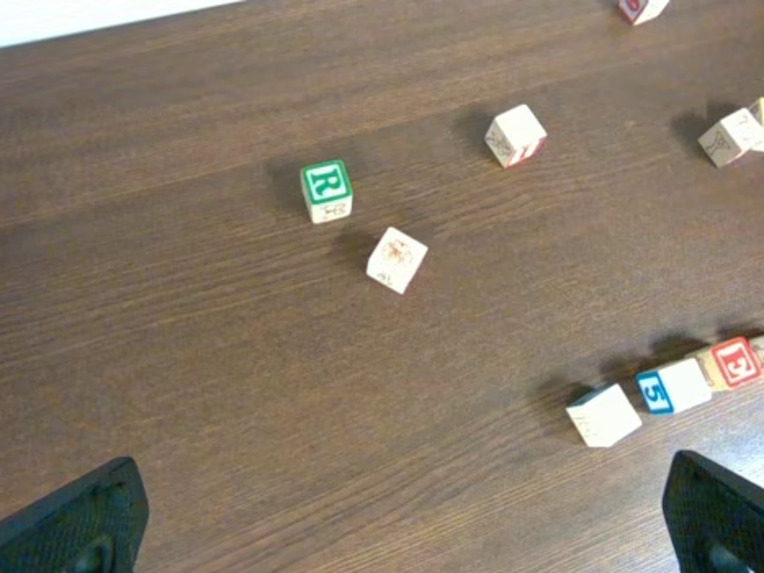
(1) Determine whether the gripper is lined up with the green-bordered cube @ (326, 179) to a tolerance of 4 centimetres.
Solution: No.
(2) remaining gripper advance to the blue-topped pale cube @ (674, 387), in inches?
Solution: About 8.8 inches.
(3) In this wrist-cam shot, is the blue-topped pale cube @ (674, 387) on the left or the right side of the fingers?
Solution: Right.
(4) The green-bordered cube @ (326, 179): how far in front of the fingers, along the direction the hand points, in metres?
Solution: About 0.295 metres.
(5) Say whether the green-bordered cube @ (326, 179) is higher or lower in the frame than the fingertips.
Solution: Higher.
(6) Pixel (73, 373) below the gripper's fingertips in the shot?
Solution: No.
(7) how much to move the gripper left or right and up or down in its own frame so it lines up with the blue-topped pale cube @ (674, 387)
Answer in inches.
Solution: Right 7.1 inches, down 5.5 inches.
